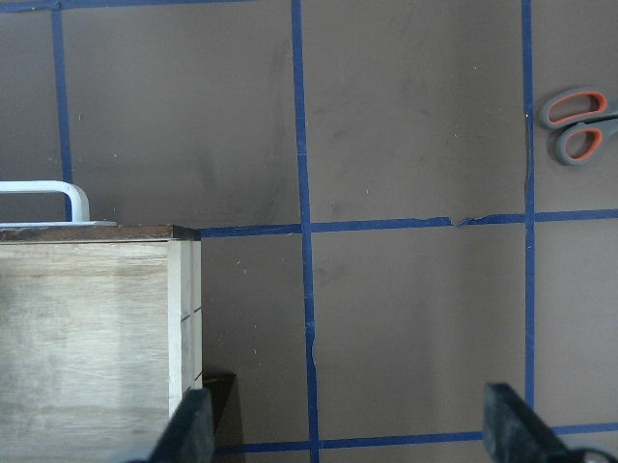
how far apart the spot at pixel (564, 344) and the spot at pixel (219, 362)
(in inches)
approx. 14.8 inches

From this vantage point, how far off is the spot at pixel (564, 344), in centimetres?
approx. 49.1 centimetres

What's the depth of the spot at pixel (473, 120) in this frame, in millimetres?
approx. 468 millimetres

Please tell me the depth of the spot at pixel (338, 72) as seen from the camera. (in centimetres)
approx. 46.0 centimetres

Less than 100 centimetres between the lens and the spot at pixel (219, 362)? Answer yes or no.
yes

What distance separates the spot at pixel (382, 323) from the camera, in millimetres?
approx. 484 millimetres

